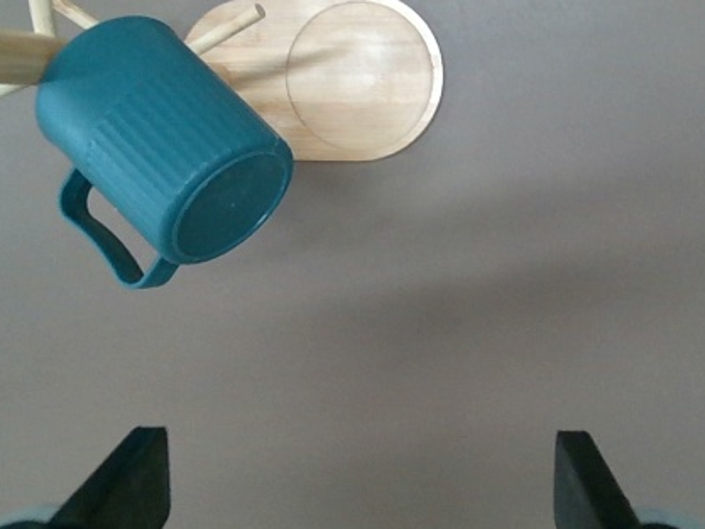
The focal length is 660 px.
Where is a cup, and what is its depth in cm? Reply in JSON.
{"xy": [154, 132], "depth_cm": 28.1}
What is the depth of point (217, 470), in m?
0.591
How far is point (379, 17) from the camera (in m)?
0.519
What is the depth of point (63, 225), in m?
0.569
